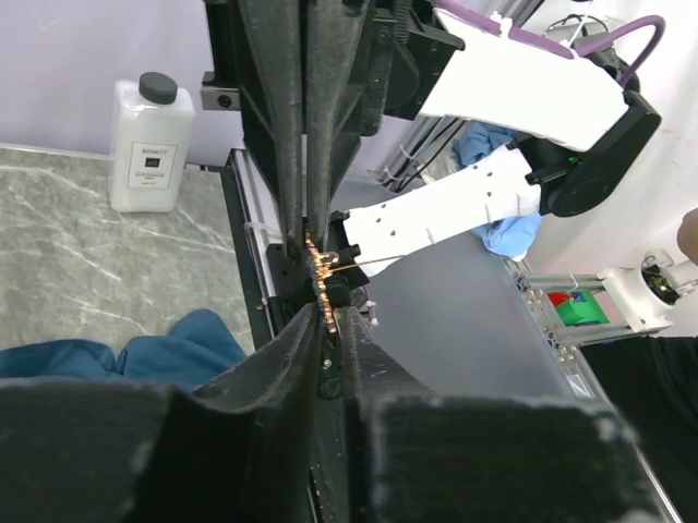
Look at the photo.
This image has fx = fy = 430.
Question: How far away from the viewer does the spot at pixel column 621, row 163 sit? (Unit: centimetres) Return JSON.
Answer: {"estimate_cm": 37.2}

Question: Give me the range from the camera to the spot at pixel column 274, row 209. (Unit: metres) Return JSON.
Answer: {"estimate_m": 0.646}

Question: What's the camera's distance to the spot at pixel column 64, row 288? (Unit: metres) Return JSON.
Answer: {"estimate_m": 0.444}

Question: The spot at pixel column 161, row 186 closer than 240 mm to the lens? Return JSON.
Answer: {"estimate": false}

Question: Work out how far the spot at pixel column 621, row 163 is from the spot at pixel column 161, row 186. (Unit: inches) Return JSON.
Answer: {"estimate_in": 19.1}

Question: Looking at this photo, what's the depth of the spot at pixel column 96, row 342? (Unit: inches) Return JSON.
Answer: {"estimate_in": 16.1}

